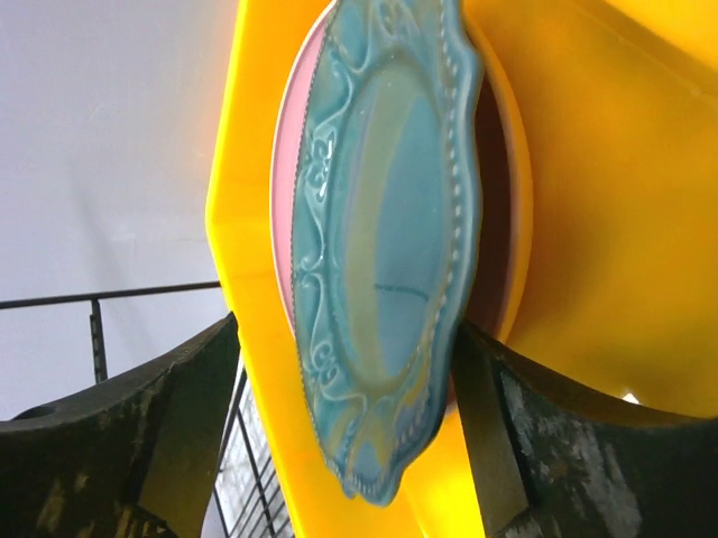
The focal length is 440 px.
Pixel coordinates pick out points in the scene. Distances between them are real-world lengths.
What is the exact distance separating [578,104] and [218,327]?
0.129m

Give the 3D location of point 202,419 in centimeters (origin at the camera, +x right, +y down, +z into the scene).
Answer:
(-4.1, 3.8, 11.4)

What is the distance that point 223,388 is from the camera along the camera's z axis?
130 millimetres

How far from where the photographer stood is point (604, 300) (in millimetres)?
132

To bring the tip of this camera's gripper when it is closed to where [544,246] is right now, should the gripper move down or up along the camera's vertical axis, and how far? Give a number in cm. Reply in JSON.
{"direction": "up", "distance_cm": 2.8}

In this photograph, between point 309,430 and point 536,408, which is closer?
point 536,408

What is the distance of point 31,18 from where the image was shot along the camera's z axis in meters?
0.203

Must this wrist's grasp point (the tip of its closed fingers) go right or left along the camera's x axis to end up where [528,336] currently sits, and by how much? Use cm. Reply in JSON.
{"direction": "right", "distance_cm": 6.5}

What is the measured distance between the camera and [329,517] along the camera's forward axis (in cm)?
21.4

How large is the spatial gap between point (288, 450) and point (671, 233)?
19.1 cm

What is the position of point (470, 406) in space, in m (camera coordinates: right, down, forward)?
(0.030, 0.038, 0.123)

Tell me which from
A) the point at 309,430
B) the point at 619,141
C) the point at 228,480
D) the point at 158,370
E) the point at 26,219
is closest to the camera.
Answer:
the point at 158,370

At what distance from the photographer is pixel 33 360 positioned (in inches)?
16.00

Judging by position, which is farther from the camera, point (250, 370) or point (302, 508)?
point (250, 370)

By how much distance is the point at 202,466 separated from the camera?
4.47 inches

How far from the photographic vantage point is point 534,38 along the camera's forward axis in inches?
5.62

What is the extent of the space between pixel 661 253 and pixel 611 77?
5.1cm

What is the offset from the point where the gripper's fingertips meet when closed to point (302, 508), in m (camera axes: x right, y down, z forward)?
(-0.023, 0.095, 0.063)

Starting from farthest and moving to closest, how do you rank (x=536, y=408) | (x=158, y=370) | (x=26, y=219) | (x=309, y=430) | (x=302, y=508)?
1. (x=26, y=219)
2. (x=309, y=430)
3. (x=302, y=508)
4. (x=158, y=370)
5. (x=536, y=408)

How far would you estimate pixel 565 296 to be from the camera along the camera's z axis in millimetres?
143

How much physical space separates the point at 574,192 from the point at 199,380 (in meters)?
0.122

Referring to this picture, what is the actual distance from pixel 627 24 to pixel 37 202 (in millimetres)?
330

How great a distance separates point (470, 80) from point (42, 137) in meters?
0.255

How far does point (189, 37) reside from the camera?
236 mm

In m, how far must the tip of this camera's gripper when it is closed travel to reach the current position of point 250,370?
0.122

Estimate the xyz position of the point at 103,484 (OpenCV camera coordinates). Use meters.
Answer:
(-0.042, 0.035, 0.071)

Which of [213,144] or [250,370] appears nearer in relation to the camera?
[250,370]
